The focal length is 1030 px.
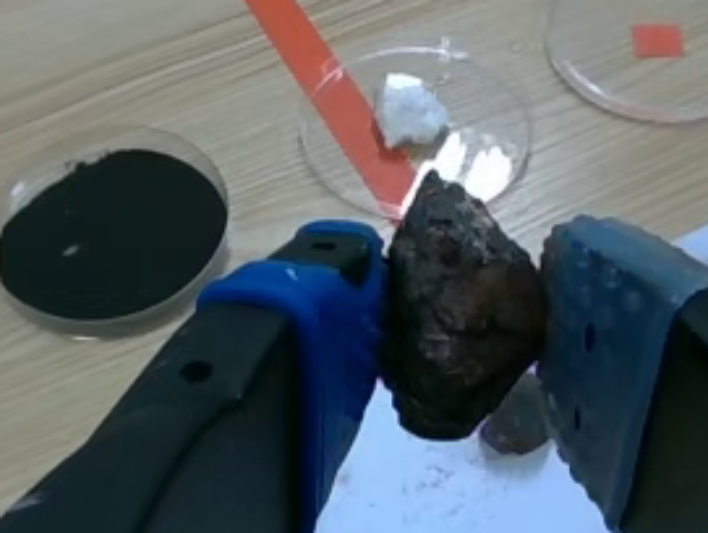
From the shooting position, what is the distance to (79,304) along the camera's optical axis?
1.181 feet

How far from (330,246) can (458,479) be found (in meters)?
0.208

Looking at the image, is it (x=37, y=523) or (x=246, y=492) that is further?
(x=246, y=492)

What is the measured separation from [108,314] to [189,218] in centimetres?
4.9

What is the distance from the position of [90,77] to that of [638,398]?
354 millimetres

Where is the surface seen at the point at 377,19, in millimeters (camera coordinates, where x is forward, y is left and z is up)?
(447, -10, 107)

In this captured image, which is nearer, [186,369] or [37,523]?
[37,523]

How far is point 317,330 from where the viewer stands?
11.6 centimetres

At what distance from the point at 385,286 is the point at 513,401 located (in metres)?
0.194

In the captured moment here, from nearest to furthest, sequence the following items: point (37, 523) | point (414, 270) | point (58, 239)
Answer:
1. point (37, 523)
2. point (414, 270)
3. point (58, 239)

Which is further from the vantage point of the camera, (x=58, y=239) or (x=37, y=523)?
(x=58, y=239)

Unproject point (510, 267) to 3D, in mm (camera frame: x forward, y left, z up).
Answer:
(132, -20, 0)

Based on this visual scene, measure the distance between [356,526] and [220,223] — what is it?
12.5 cm

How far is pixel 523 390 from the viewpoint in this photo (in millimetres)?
320

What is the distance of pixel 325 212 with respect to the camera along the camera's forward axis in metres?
0.387

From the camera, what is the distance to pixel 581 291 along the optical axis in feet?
0.413

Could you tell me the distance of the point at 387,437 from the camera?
0.334m

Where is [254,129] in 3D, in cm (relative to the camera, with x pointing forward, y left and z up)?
(41.1, 4.0, 5.5)

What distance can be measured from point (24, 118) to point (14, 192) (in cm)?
3.9

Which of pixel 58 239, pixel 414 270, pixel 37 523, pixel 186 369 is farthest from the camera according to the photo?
pixel 58 239

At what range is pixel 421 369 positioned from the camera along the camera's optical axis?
135 mm

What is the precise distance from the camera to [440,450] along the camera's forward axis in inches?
13.07

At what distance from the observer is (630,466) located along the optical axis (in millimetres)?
122
